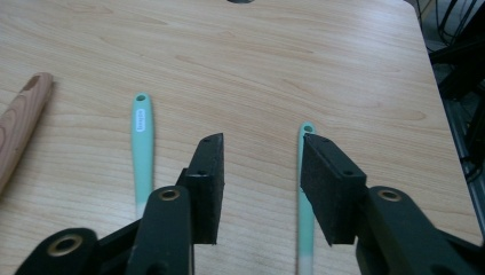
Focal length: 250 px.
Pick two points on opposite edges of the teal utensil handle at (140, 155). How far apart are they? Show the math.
Actual size: about 1.4 cm
Edges: (133, 155), (152, 155)
Size in pixels = 152 - 133 = 19 px
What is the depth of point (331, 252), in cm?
16.1
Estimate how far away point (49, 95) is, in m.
0.222
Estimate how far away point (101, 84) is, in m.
0.234
